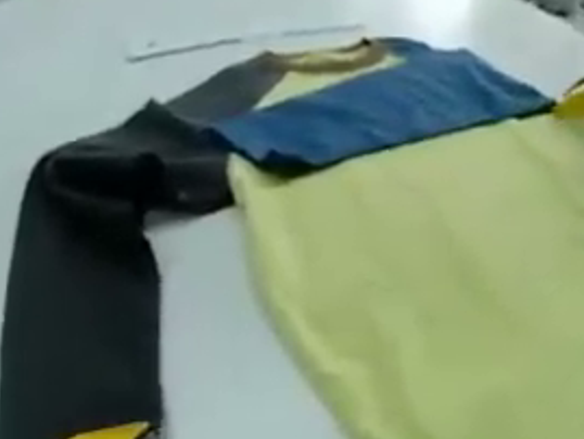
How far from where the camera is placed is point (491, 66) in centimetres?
45.8

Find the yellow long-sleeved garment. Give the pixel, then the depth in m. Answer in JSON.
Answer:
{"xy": [489, 311], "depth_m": 0.217}

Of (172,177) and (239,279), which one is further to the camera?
(172,177)

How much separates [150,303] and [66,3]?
71.1cm

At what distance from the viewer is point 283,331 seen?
214 mm

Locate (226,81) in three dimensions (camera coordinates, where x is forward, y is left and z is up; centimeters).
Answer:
(40.4, 6.3, 12.3)

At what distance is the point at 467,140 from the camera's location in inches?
13.44

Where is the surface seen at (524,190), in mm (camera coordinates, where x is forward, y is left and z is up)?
(294, -162, 22)

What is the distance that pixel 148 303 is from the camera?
8.86 inches

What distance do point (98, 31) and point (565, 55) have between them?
0.647 metres

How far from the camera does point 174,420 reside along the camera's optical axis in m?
0.180

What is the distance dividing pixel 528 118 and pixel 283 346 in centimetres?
31.7

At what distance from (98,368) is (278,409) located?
8.8 cm

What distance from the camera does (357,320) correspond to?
0.215 metres

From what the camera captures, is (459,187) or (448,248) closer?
(448,248)

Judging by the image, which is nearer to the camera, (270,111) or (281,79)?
(270,111)

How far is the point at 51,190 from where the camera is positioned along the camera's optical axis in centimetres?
27.9

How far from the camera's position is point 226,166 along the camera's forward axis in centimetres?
30.3
